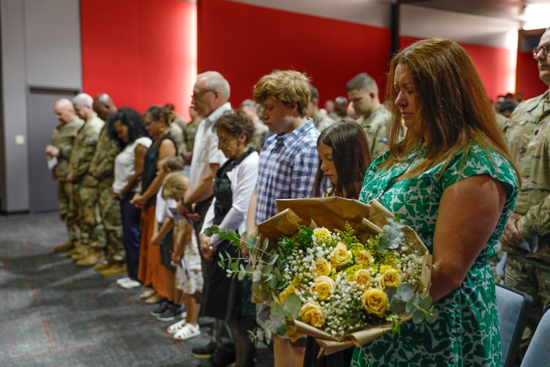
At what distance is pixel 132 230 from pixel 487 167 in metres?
3.76

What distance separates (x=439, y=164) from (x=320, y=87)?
29.8 feet

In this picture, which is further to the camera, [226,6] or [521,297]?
[226,6]

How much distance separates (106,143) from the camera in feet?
15.4

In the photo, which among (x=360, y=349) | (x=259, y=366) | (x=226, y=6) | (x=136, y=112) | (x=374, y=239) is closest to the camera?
(x=374, y=239)

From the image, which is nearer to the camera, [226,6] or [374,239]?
[374,239]

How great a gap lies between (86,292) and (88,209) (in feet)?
3.59

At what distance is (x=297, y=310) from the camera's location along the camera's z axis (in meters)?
1.00

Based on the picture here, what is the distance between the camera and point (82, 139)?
203 inches

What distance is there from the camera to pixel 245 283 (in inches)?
101

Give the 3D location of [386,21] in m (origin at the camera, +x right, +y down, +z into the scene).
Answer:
(2.37, -3.44, 10.57)

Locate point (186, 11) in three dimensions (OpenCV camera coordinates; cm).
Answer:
(-160, -311, 898)

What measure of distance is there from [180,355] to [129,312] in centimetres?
94

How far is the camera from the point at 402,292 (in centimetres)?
97

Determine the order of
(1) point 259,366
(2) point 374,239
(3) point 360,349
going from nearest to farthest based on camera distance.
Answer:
(2) point 374,239, (3) point 360,349, (1) point 259,366

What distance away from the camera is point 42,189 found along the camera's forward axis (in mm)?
8234

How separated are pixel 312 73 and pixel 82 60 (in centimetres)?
420

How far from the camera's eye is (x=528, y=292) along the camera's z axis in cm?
221

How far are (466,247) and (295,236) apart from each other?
1.25 feet

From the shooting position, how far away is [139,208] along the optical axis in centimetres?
436

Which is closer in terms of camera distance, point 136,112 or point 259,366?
point 259,366

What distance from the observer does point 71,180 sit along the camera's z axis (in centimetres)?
532

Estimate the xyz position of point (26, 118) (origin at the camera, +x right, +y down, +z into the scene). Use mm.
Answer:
(-3980, -1038, 7953)
